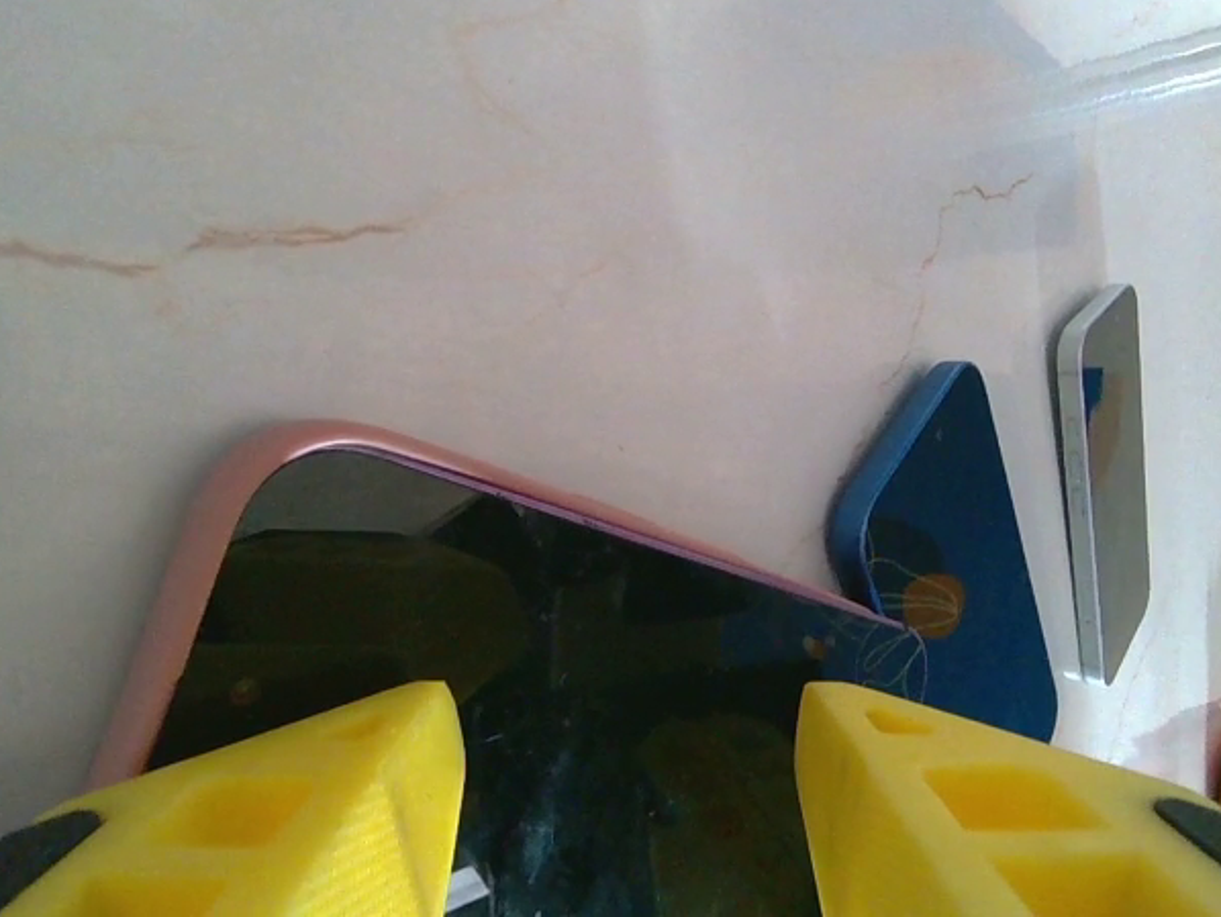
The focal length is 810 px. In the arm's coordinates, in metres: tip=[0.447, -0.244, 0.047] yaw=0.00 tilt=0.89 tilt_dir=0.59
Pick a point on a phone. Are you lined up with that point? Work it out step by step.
Phone: pixel (1099, 350)
Going straight down, the gripper lands at: (512, 685)
Error right in the image ≈ 0.253 m
Error up in the image ≈ 0.059 m
Image right, in the arm's axes = (cos(yaw), sin(yaw)) = (cos(0.00), sin(0.00)) = (1.000, 0.000)
Image up, in the arm's axes = (-sin(yaw), cos(yaw)) = (0.000, 1.000)
Move = error right × image right + error up × image up = 0.253 × (1.000, 0.000) + 0.059 × (0.000, 1.000) = (0.253, 0.059) m
Goal = tip + move = (0.447, -0.244) + (0.253, 0.059) = (0.700, -0.185) m
Length of the move = √(0.253² + 0.059²) = 0.260 m
Lined up (within 0.02 m)? 0.260 ≥ 0.02, so no
